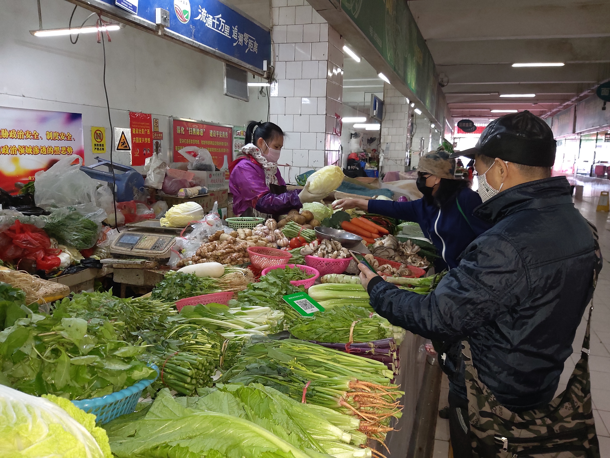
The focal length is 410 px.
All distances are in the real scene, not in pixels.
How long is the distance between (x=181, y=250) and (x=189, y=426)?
3185 millimetres

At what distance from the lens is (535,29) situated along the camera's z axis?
1023cm

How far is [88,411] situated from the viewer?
1.24 meters

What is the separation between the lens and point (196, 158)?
9.29 m

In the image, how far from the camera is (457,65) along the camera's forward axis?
15.6 metres

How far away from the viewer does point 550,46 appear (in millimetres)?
12672

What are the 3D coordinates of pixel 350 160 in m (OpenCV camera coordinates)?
(1.91, -2.87, 17.44)

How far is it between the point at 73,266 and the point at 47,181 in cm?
167

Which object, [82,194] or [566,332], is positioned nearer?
[566,332]

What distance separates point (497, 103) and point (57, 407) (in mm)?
26953

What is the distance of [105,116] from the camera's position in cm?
826

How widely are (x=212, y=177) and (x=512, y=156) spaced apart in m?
7.94

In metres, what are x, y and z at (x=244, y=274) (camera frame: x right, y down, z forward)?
(-0.48, 0.36, 3.29)

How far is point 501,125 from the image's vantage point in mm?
1924

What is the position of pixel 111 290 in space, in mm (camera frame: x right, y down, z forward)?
(-1145, 362, 2449)

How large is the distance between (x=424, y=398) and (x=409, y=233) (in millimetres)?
1940

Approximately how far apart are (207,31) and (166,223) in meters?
2.30

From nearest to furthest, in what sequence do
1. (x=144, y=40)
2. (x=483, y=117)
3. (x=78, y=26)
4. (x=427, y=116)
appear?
1. (x=78, y=26)
2. (x=144, y=40)
3. (x=427, y=116)
4. (x=483, y=117)

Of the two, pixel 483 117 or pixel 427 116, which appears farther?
pixel 483 117

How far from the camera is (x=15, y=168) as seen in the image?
261 inches

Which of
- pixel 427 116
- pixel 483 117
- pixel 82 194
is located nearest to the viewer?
pixel 82 194

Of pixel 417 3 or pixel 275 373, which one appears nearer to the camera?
pixel 275 373

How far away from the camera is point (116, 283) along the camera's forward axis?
5.27m
